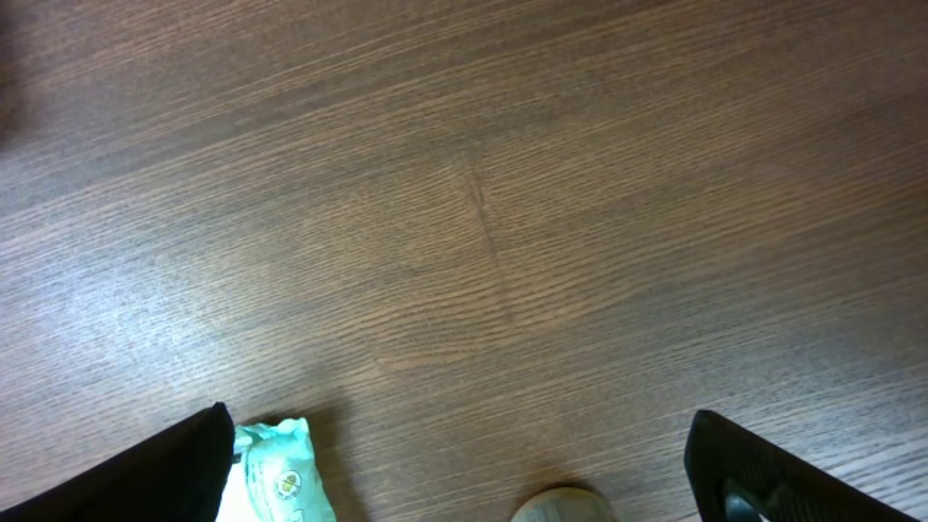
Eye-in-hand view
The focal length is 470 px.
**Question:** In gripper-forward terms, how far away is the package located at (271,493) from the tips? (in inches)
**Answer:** 3.0 in.

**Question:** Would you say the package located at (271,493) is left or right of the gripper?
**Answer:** Left.

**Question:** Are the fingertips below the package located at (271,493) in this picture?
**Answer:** No.

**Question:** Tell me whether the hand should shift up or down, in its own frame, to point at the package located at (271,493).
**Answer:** Down.

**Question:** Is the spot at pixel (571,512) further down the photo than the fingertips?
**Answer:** Yes.

